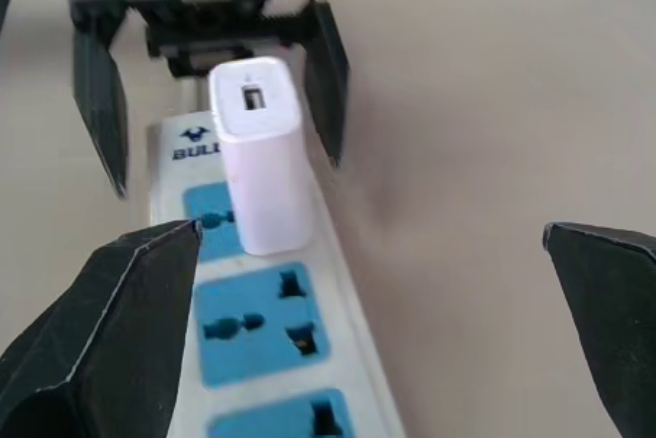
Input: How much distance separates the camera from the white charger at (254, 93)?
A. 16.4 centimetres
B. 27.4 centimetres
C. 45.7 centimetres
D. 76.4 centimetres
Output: A.
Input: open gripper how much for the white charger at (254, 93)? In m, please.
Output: 0.022 metres
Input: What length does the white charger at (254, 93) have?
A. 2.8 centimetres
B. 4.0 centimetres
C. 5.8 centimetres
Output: C.
